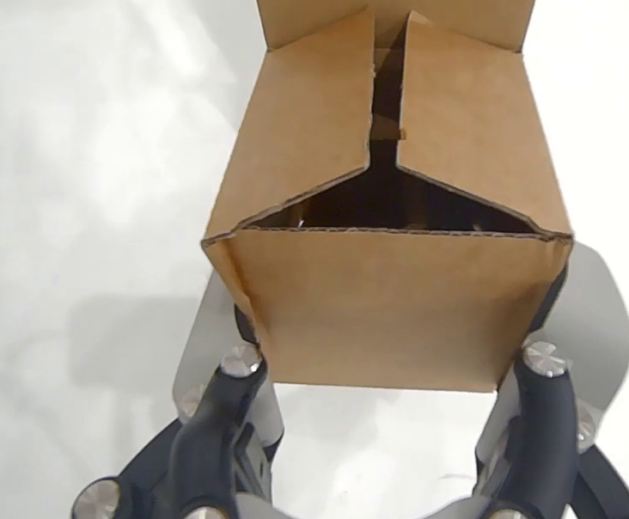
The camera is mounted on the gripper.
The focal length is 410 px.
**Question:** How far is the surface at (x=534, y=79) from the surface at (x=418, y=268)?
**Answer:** Roughly 8.7 in.

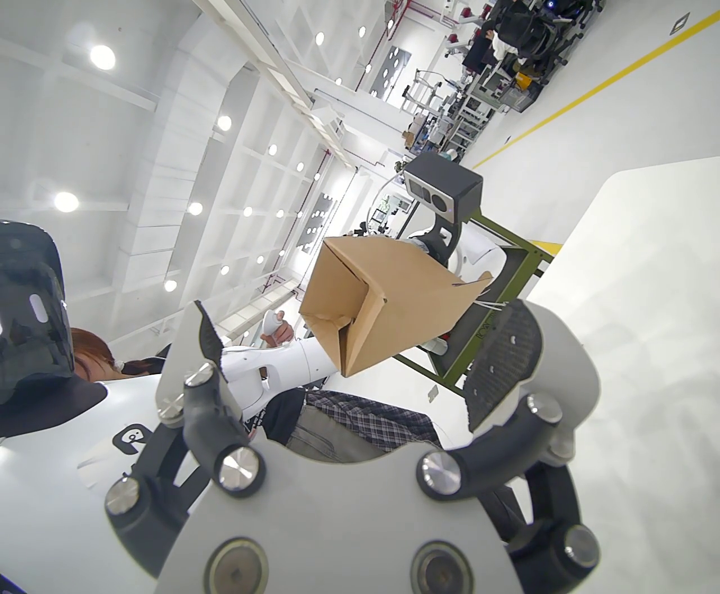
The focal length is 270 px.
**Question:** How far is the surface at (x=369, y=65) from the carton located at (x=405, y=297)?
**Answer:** Roughly 297.7 in.

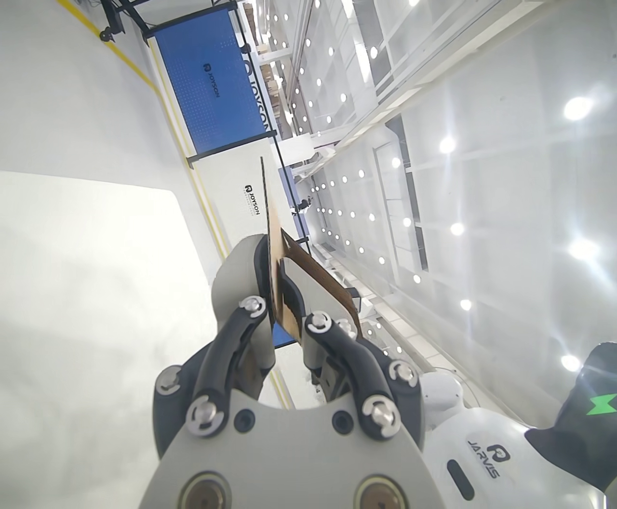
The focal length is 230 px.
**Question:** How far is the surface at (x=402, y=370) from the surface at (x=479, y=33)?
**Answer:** Roughly 185.9 in.

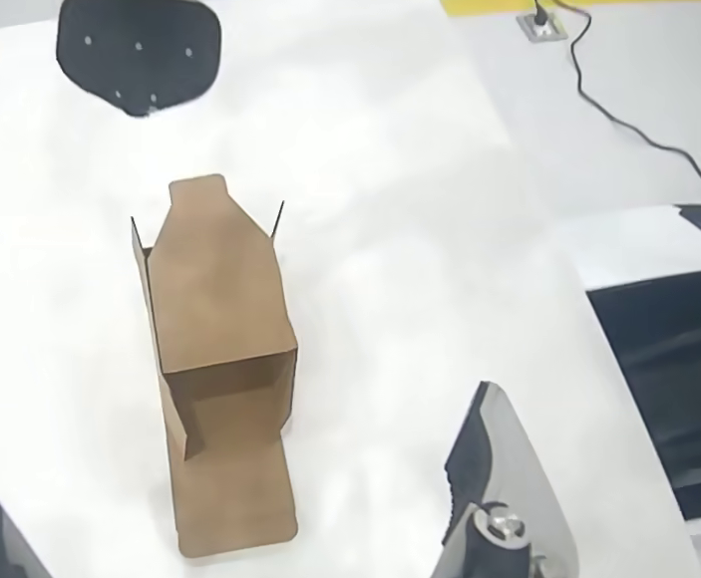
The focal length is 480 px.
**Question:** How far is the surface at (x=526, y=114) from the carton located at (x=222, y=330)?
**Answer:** Roughly 53.8 in.

